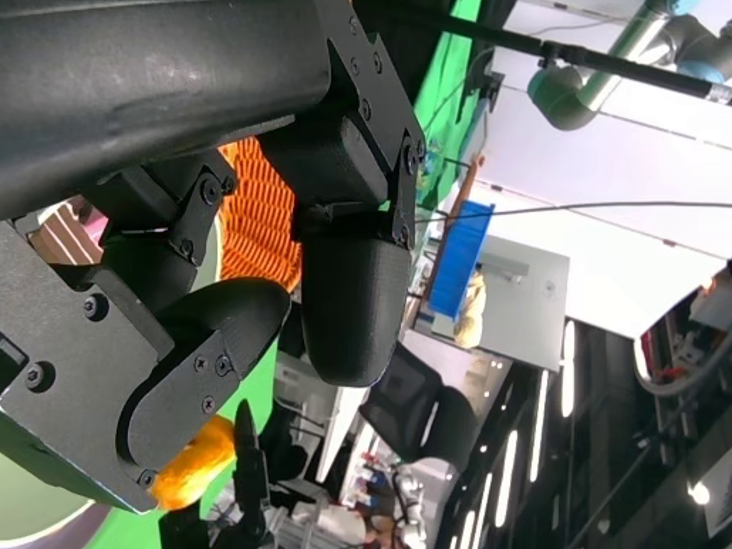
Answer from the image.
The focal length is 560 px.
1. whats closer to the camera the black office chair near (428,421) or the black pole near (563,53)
the black pole
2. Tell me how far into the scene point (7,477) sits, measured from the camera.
28cm
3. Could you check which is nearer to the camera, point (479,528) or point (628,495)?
point (628,495)
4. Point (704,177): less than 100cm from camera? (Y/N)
N
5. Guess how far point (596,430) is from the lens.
512cm
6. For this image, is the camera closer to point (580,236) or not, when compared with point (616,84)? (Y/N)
N
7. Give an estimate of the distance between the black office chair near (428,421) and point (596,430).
355cm
